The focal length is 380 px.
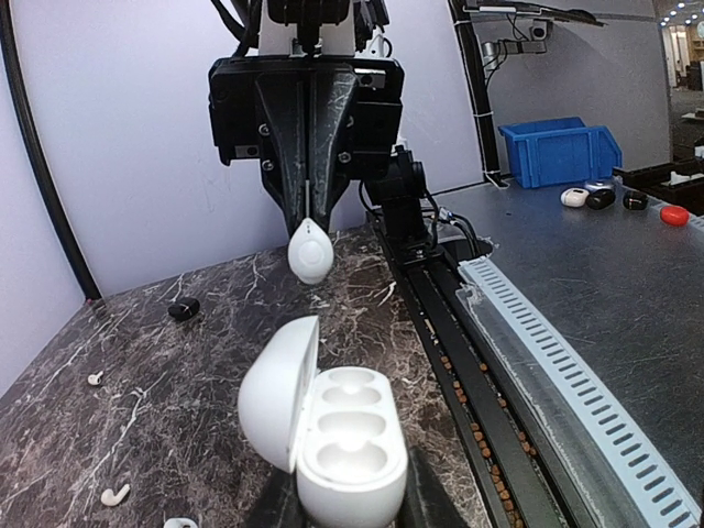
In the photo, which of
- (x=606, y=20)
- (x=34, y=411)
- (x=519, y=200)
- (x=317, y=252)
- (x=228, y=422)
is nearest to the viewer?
(x=317, y=252)

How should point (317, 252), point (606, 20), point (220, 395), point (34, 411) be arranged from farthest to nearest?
point (606, 20) > point (34, 411) > point (220, 395) > point (317, 252)

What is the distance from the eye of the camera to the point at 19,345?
552 mm

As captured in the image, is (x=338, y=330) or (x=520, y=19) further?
(x=520, y=19)

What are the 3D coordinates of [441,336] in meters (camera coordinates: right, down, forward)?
(0.100, 0.072, 0.370)

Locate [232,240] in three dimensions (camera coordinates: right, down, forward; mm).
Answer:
(-246, -55, 819)

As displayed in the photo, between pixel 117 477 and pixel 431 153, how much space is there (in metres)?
0.776

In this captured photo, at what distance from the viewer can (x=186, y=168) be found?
2.455 feet

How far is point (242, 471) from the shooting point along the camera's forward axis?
0.886 ft

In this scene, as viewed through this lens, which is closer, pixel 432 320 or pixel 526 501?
pixel 526 501

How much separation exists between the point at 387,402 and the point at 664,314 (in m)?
0.362

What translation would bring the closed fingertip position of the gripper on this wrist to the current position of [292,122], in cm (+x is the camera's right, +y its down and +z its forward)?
(-2.3, -11.2, 5.4)

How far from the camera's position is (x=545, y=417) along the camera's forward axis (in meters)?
0.236

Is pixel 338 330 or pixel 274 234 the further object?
pixel 274 234

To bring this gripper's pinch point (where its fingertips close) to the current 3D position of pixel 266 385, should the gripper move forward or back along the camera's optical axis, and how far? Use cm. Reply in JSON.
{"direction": "back", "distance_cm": 1.7}

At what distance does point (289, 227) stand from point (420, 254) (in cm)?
41.2

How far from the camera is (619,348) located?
268mm

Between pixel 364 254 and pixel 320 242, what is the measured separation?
478 millimetres

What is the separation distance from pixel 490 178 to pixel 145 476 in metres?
0.802

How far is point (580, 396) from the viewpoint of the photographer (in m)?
0.243

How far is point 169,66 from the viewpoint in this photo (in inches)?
25.81

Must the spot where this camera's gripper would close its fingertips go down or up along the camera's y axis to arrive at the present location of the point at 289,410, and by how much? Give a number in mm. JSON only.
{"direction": "up", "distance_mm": 25}

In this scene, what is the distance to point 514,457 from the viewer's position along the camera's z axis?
0.269 ft

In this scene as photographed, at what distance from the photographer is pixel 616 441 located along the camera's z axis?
0.195 m

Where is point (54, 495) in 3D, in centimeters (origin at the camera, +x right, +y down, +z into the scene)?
(-29.4, 23.5, 25.4)

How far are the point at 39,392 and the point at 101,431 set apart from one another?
0.232 meters

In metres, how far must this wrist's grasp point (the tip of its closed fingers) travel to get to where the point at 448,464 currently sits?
0.181
